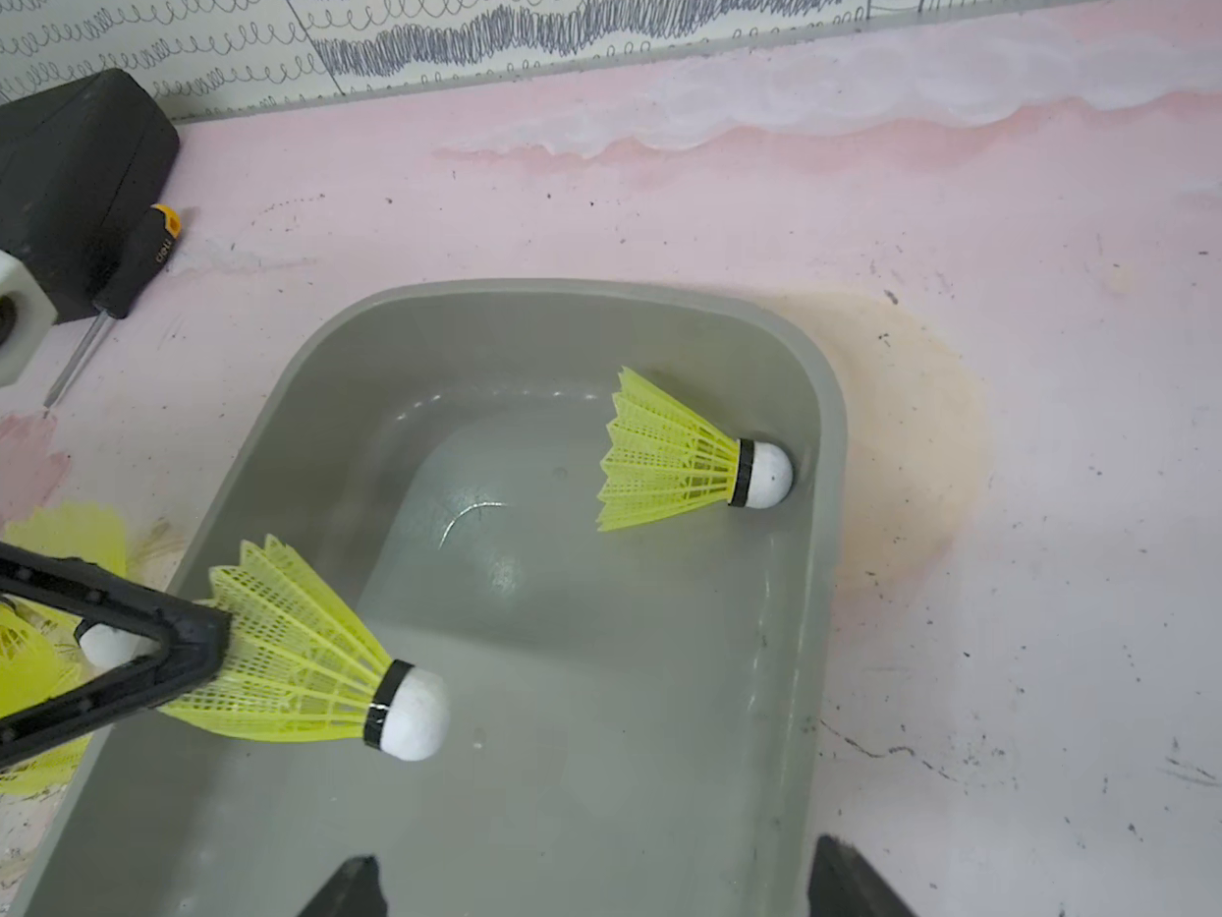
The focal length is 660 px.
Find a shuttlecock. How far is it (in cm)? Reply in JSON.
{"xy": [308, 679], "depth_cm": 19.4}
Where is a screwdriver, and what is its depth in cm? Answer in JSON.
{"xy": [151, 237], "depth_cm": 47.8}
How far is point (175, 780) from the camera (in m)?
0.28
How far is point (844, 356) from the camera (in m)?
0.31
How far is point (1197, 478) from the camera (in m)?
0.25
